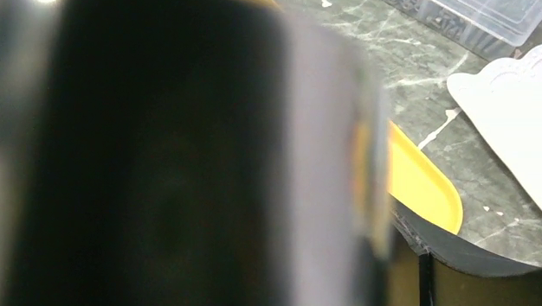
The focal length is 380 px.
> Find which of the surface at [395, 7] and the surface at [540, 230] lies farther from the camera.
The surface at [395, 7]
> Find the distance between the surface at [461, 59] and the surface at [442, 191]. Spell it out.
Sixteen centimetres
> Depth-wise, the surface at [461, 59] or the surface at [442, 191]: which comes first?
The surface at [442, 191]
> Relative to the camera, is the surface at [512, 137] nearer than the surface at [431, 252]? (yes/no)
No
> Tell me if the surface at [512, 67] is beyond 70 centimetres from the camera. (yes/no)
No
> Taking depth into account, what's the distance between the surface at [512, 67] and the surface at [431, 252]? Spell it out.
Thirty-three centimetres
